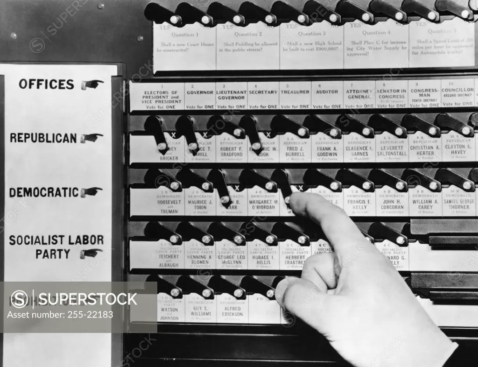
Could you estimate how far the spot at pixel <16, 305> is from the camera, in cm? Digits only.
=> 58.3
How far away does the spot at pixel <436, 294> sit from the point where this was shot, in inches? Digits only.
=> 22.2
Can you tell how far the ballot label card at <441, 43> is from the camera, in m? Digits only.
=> 0.568
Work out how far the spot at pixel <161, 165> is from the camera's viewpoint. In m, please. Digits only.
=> 0.582
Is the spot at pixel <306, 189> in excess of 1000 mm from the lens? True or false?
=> False
